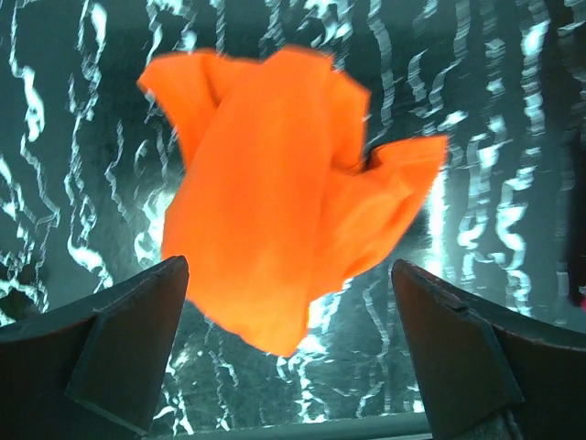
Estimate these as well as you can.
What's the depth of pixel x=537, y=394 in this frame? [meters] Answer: 0.062 meters
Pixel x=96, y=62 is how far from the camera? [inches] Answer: 11.0 inches
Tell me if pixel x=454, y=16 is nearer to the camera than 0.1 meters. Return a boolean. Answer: False
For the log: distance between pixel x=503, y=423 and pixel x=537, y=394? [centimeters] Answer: 1.6 centimeters
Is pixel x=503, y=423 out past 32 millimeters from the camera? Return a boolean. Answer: True
